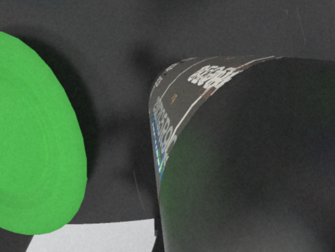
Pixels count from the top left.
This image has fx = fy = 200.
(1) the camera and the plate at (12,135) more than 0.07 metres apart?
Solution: Yes.
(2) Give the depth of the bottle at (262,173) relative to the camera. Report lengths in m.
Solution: About 0.014 metres.
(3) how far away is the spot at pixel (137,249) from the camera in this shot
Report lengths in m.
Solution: About 1.090 metres.
